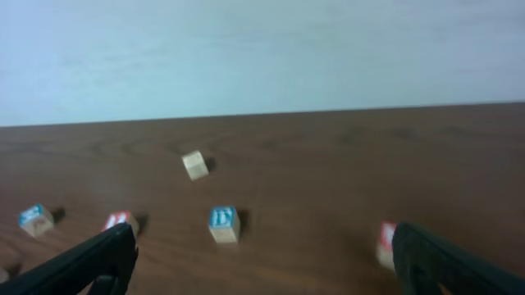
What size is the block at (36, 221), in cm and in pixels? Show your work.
True span ≈ 4.2 cm
Endpoints: (29, 209), (43, 233)
Span in the image = √((43 − 29)² + (233 − 209)²) = 28 px
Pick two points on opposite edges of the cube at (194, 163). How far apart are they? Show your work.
True span ≈ 4.3 cm
Endpoints: (190, 153), (200, 177)
Span in the image = √((200 − 190)² + (177 − 153)²) = 26 px
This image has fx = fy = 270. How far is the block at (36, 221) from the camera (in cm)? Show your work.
Depth = focal length × true span ÷ span in the image = 270 × 4.2 ÷ 28 = 40.5 cm
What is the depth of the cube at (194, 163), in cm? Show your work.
Depth = focal length × true span ÷ span in the image = 270 × 4.3 ÷ 26 = 44.7 cm
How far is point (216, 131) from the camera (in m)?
0.531
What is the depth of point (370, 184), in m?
0.357
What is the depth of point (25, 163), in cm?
58.2
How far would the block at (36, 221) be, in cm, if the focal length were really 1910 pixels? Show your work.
Depth = focal length × true span ÷ span in the image = 1910 × 4.2 ÷ 28 = 286.5 cm
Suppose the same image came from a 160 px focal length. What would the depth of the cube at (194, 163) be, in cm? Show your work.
Depth = focal length × true span ÷ span in the image = 160 × 4.3 ÷ 26 = 26.5 cm
